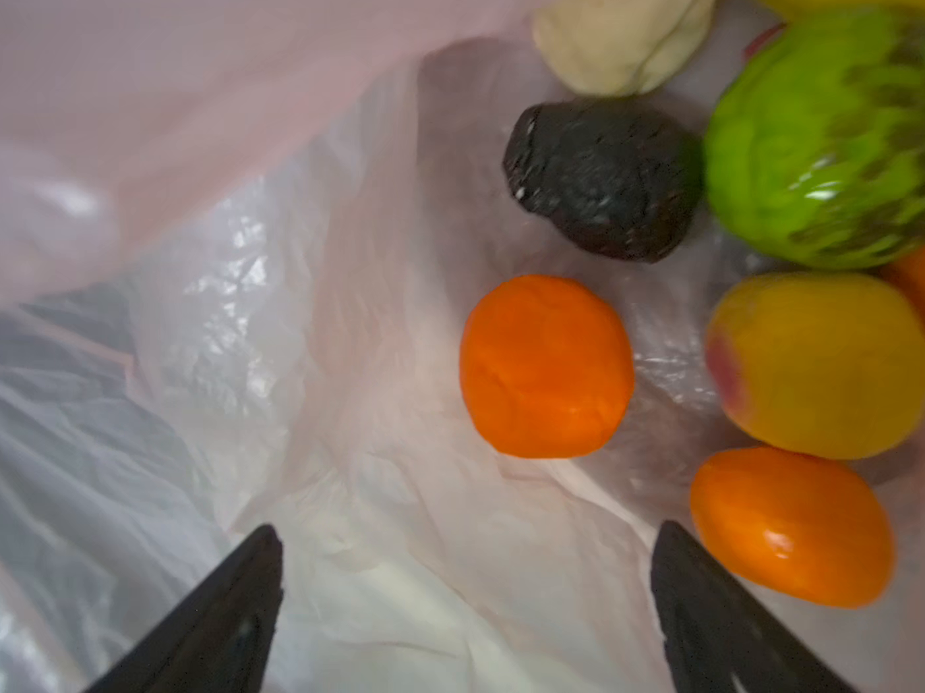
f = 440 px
The fruit @ column 545, row 367 width? Roughly is fine.
7 cm
Need depth of the fruit @ column 545, row 367 from the camera. Roughly is fine.
16 cm
